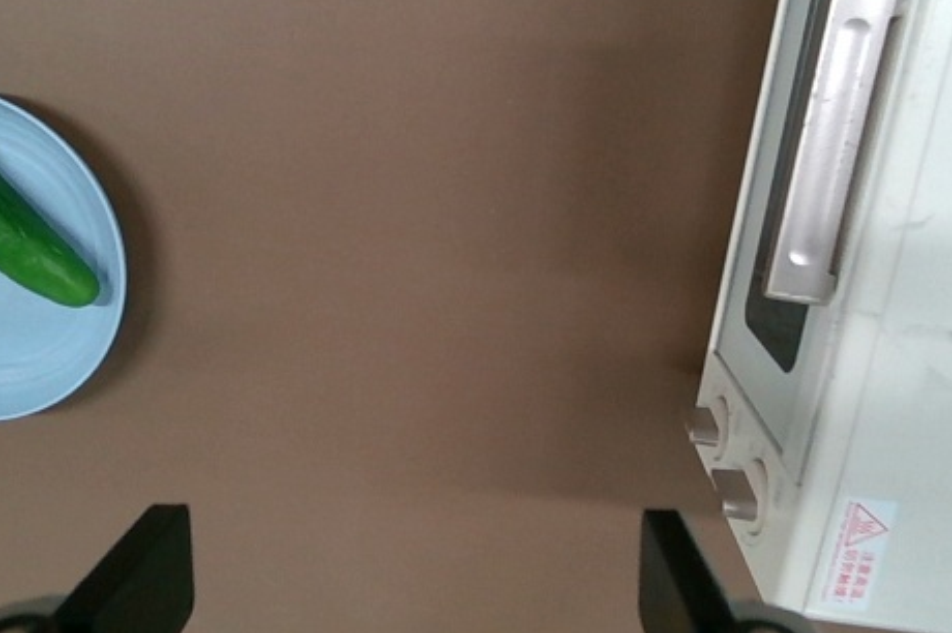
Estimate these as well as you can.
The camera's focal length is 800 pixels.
planar TCP move to the handle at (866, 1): 156 mm to the right / 124 mm up
fingertip plane to the handle: 166 mm
